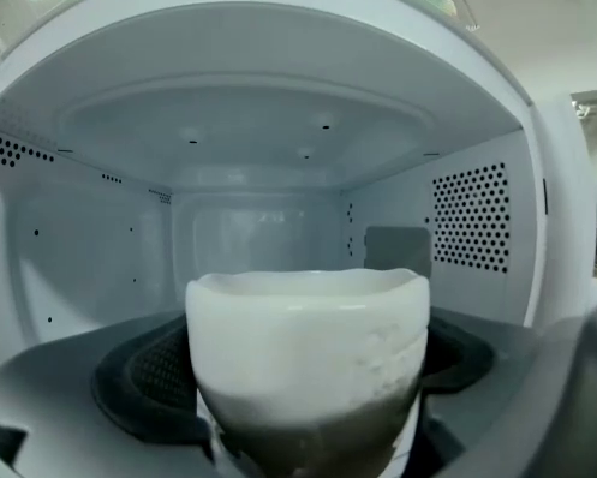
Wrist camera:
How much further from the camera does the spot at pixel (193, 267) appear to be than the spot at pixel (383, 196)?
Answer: 84 mm
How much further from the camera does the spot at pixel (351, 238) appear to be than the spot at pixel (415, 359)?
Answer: 200 mm
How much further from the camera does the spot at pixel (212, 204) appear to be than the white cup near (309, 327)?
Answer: 199 mm
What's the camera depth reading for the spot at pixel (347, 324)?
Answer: 67 mm
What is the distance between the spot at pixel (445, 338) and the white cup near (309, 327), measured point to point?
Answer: 67 mm
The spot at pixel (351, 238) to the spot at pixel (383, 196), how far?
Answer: 97 mm
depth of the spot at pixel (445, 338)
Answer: 67 mm
